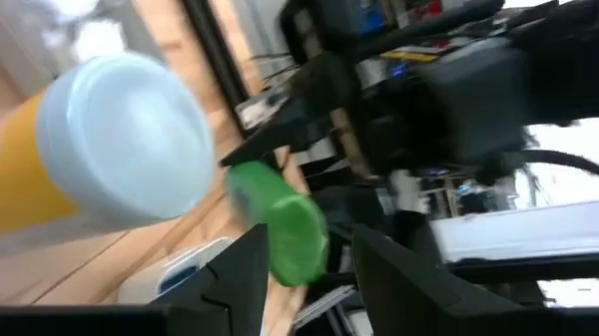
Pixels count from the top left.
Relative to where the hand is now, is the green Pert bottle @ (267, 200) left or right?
left
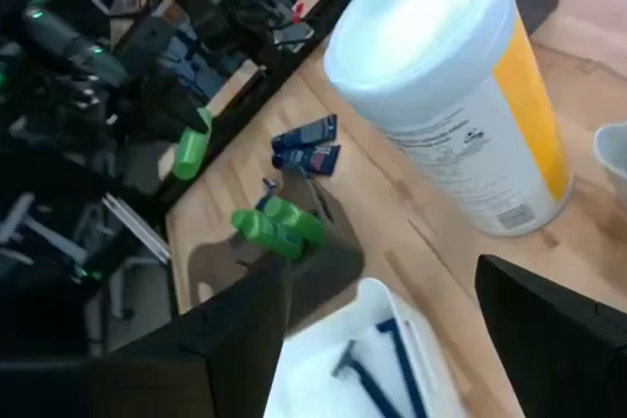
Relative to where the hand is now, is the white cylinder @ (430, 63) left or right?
right
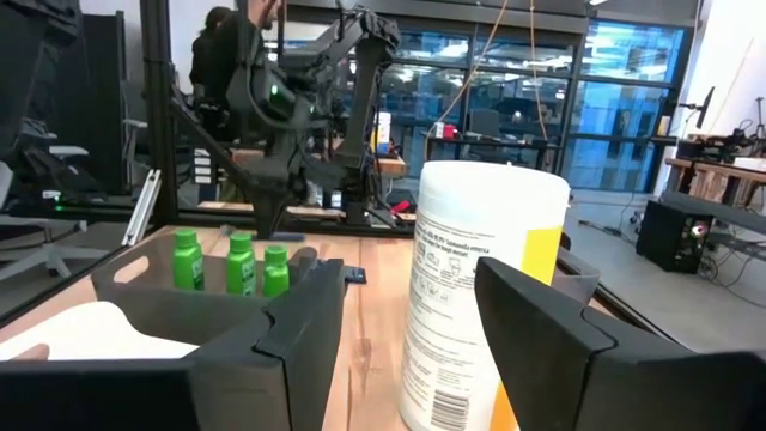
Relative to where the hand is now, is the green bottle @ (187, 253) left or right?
left
